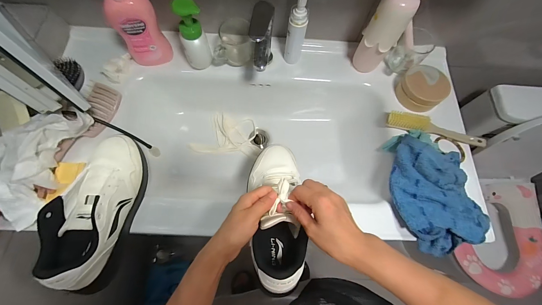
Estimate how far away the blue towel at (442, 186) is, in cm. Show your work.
Edge pixels: (398, 135), (452, 251)
Real span parallel to the image plane ≈ 26.8 cm
Span in the image = sqrt((452 - 398)^2 + (251 - 135)^2) = 128 px
Focal length ≈ 240 px
Depth = focal length * real span / span in the image = 240 * 26.8 / 128 = 50.2 cm
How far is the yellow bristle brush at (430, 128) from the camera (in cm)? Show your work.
Edge pixels: (386, 117), (486, 140)
Real span parallel to the image plane ≈ 24.2 cm
Span in the image = sqrt((486 - 386)^2 + (140 - 117)^2) = 103 px
Depth = focal length * real span / span in the image = 240 * 24.2 / 103 = 56.4 cm
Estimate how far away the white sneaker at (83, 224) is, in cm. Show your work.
Edge pixels: (117, 134), (61, 290)
Real span parallel to the image plane ≈ 29.2 cm
Span in the image = sqrt((117 - 61)^2 + (290 - 134)^2) = 166 px
Depth = focal length * real span / span in the image = 240 * 29.2 / 166 = 42.2 cm
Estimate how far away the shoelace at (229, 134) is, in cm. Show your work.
Edge pixels: (189, 143), (262, 149)
Real span parallel to the image plane ≈ 20.2 cm
Span in the image = sqrt((262 - 189)^2 + (149 - 143)^2) = 73 px
Depth = focal length * real span / span in the image = 240 * 20.2 / 73 = 66.4 cm
